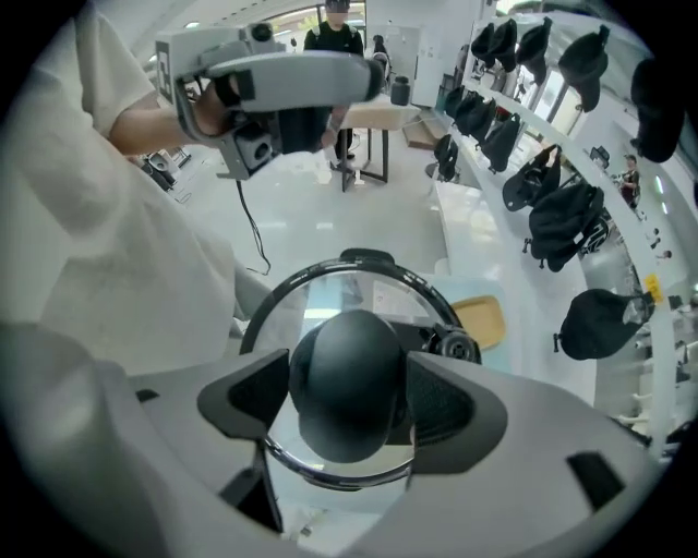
Tell me the distance from the viewpoint to the surface at (x=431, y=290).
A. 0.07 meters B. 0.03 meters C. 0.16 meters D. 0.02 meters
Answer: C. 0.16 meters
How far off is the surface at (x=354, y=235) from whoever took this picture?
A. 1.29 meters B. 3.38 meters C. 2.09 meters D. 0.80 meters
Answer: A. 1.29 meters
Measure the surface at (x=354, y=235) to the surface at (x=423, y=245), straight line.
A. 0.96 meters B. 0.56 meters
Answer: B. 0.56 meters
Depth to the surface at (x=423, y=245), please.
A. 1.24 meters B. 0.65 meters
Answer: A. 1.24 meters
What's the straight distance from the surface at (x=431, y=290) over to the surface at (x=385, y=143)?
A. 0.81 meters B. 1.59 meters C. 0.21 meters D. 0.41 meters
Answer: B. 1.59 meters
How far away from the viewer does the surface at (x=346, y=138) sit?
A. 1.12 meters B. 1.80 meters C. 2.88 meters D. 0.70 meters
Answer: A. 1.12 meters
what depth is the surface at (x=400, y=230) at
A. 1.31 meters B. 0.77 meters
Answer: A. 1.31 meters
I want to know how far the surface at (x=326, y=219) is from the camera.
A. 1.38 meters B. 0.78 meters
Answer: A. 1.38 meters
